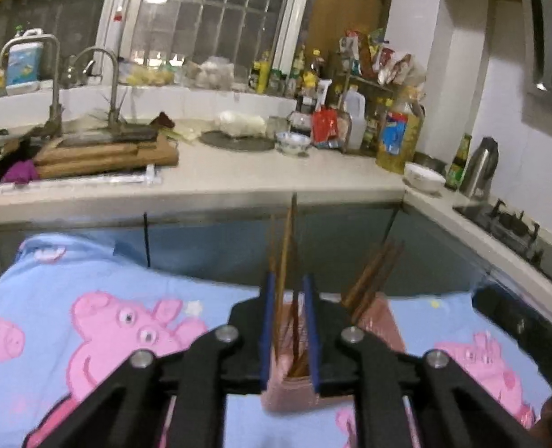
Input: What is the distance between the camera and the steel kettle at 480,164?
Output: 86.5 centimetres.
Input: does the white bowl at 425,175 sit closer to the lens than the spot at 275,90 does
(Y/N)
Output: Y.
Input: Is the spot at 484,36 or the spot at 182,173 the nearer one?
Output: The spot at 182,173.
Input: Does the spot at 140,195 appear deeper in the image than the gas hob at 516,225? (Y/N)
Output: N.
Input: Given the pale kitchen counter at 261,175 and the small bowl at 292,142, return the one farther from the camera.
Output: The small bowl.
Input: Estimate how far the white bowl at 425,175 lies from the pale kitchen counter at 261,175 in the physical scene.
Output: 51.6 centimetres.
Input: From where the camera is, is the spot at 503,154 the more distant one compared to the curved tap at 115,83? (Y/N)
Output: Y.
